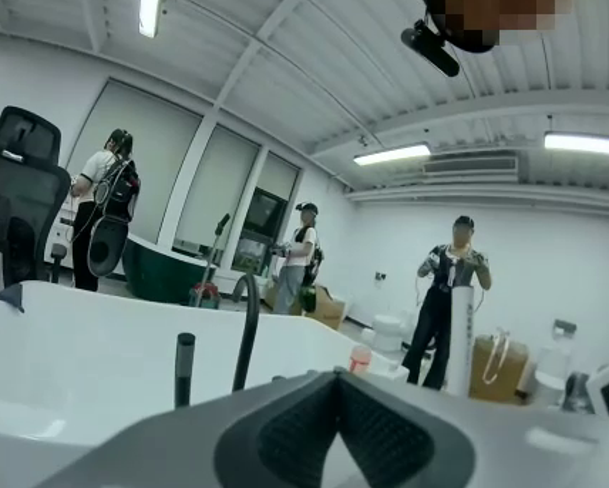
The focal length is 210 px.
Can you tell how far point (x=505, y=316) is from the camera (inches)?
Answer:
It's about 75.6in away.
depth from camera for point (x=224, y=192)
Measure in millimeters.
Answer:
3220mm.
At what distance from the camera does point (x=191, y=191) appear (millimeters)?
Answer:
2963mm from the camera.
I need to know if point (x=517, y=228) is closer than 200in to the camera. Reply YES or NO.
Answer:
YES
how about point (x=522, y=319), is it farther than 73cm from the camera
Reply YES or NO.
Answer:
YES
